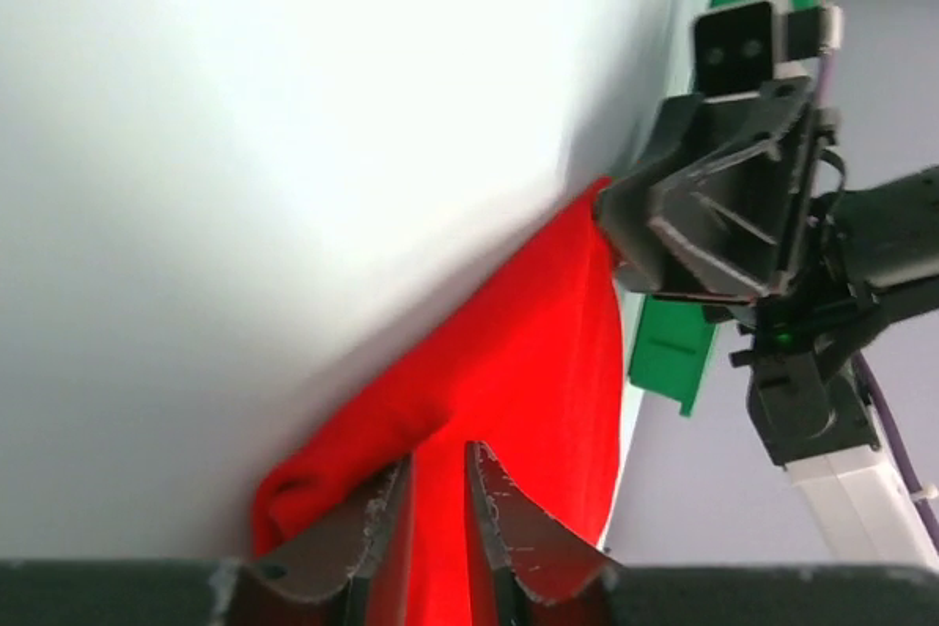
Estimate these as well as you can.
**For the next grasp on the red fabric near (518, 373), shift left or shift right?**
right

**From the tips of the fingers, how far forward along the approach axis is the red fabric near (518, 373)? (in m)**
0.042m

